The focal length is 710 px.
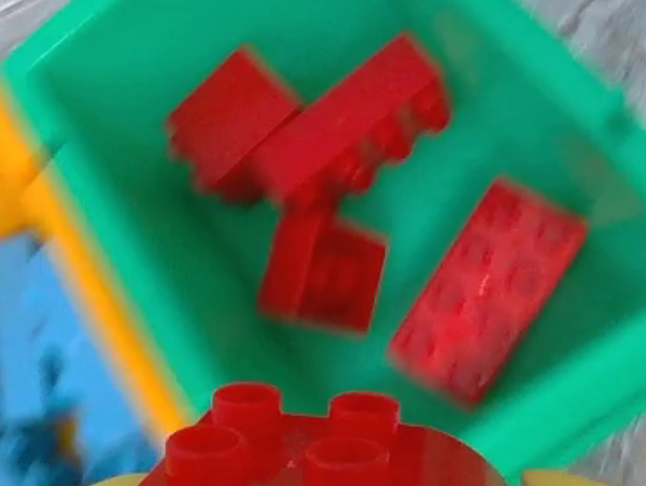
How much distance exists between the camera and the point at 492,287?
0.207m

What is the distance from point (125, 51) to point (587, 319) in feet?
0.532

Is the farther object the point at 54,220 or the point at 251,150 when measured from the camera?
the point at 251,150

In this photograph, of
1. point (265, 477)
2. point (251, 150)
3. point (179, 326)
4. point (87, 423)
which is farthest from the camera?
point (251, 150)

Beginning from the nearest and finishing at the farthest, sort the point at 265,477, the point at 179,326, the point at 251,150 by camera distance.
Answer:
the point at 265,477 < the point at 179,326 < the point at 251,150

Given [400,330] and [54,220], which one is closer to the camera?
[54,220]

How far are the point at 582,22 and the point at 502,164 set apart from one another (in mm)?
57

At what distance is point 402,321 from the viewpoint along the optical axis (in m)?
0.231

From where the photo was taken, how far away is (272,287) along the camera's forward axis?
0.214 m

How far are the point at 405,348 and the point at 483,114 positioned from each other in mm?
79

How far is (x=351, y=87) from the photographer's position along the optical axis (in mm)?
219

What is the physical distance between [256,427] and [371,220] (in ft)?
0.520

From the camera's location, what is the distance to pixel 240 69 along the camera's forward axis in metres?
0.230

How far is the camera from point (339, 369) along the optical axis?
23.4cm

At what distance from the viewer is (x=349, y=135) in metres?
0.216

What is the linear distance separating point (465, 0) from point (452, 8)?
11 mm

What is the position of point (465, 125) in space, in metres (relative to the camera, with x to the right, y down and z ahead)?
(0.048, -0.040, 0.235)

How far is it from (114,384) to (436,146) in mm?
127

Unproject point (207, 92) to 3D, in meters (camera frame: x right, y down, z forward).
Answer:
(-0.038, -0.050, 0.233)

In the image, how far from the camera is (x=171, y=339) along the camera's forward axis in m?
0.171

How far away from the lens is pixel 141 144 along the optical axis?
0.768 ft

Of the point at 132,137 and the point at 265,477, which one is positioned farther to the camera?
the point at 132,137

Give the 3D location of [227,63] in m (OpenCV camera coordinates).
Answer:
(-0.031, -0.059, 0.233)
